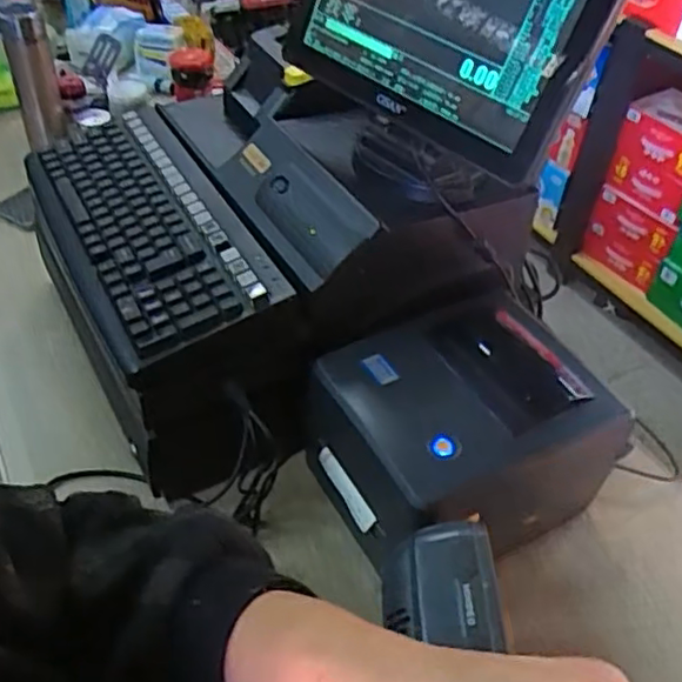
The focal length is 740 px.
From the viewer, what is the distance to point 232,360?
63.9 cm

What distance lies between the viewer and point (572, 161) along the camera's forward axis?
7.427ft

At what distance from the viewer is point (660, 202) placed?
2085mm

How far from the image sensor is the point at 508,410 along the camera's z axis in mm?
631

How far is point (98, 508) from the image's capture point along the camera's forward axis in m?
0.384

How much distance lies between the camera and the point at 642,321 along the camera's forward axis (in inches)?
88.06

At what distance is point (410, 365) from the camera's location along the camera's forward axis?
2.172 feet

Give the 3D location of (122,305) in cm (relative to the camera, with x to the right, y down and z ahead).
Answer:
(-19.0, -3.1, 64.8)

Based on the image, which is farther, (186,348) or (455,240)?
(455,240)

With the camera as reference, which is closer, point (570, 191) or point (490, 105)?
point (490, 105)

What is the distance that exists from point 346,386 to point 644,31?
1640mm

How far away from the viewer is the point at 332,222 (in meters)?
0.661

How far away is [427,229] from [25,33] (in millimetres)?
785

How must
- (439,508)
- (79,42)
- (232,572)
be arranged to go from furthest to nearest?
(79,42)
(439,508)
(232,572)

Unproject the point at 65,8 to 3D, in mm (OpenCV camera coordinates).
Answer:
(-541, -652, 1471)

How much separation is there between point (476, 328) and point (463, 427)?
5.30 inches

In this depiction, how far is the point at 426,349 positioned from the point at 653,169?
1630 millimetres

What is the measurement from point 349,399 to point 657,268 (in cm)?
175.5

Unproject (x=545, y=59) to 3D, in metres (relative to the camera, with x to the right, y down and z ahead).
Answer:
(0.155, -0.214, 0.563)

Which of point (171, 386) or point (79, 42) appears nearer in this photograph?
point (171, 386)

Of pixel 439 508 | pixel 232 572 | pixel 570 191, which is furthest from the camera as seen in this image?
pixel 570 191

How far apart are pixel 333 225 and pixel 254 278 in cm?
8.4

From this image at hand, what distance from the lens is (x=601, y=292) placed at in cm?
233.5
